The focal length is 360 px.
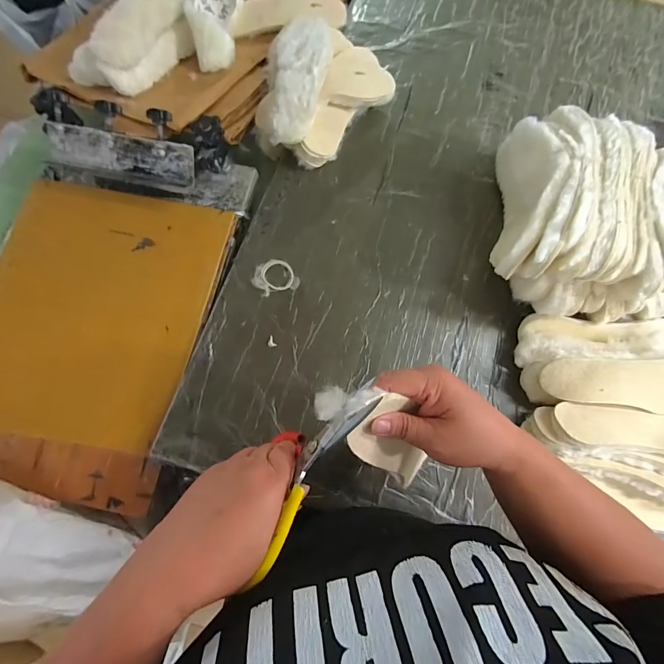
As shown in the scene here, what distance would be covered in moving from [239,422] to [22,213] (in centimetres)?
52.0

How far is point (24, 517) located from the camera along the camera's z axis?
1.556 feet

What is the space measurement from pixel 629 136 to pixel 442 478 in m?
0.539

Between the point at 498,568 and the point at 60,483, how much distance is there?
0.573m

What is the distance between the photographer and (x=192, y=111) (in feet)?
1.901

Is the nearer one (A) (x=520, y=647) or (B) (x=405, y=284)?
(A) (x=520, y=647)

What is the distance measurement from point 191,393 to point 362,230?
14.78 inches

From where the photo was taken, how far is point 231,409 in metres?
0.532

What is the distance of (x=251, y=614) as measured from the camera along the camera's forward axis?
9.04 inches

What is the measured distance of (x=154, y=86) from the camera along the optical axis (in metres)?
0.625

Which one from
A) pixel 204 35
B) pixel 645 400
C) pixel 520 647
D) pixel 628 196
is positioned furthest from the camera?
pixel 204 35

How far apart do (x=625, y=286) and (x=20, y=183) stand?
1.029 meters

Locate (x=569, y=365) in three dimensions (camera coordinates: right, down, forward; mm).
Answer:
(327, 44, 482)

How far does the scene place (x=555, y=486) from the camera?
0.273 metres

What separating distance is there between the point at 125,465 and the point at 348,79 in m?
0.712

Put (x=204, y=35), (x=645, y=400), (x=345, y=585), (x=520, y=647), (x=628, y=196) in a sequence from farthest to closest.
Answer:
(x=204, y=35)
(x=645, y=400)
(x=628, y=196)
(x=345, y=585)
(x=520, y=647)

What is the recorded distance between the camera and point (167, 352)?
0.582 m

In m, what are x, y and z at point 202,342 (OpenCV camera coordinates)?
(-0.194, 0.014, 0.553)

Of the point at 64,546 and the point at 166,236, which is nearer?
the point at 64,546

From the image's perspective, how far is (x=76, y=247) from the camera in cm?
60.1

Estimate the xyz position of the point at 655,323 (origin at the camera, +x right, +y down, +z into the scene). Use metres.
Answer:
(0.474, -0.014, 0.507)

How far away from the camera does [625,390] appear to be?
48.3cm
